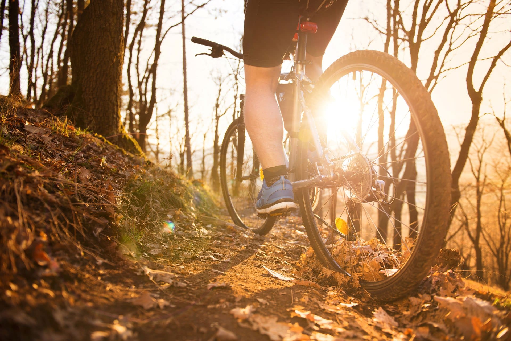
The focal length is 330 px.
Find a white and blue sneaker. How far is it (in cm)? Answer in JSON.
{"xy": [276, 198], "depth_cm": 102.3}
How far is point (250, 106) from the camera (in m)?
1.063
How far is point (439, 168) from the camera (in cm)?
74.4
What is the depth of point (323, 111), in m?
1.148
